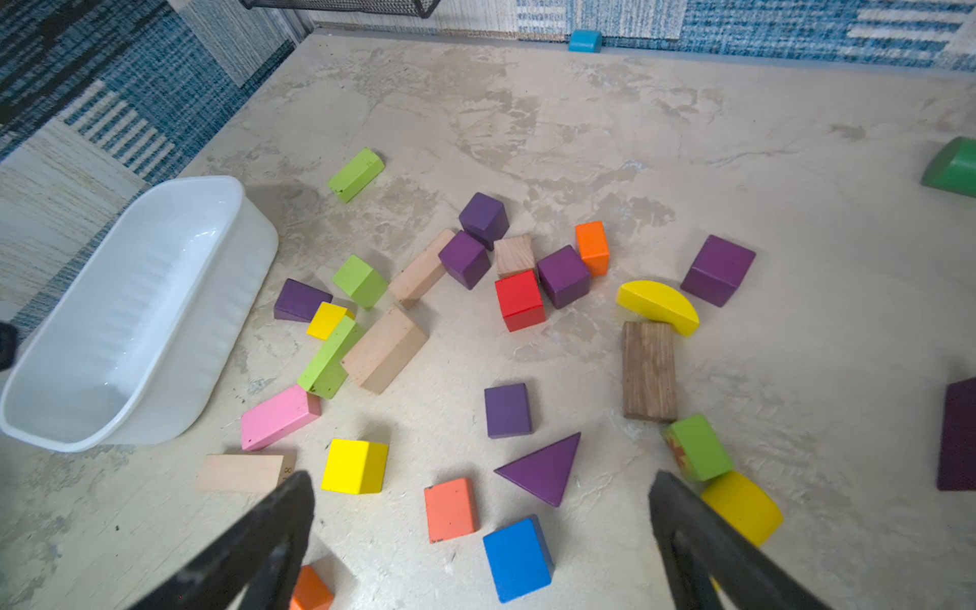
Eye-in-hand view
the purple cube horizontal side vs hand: Right.
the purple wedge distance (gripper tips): 0.121 m.
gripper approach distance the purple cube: 0.117 m.
